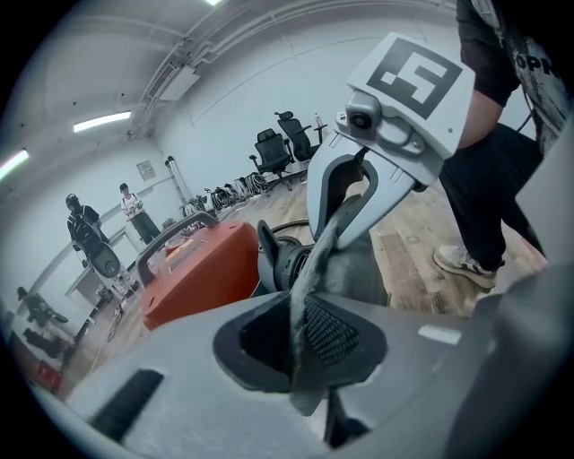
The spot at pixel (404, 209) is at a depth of 0.7 m.
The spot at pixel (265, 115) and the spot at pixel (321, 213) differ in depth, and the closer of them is the spot at pixel (321, 213).
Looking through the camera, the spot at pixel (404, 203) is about 0.7 m away.
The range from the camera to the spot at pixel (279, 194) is 1.9 m.
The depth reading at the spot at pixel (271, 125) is 2.1 m.
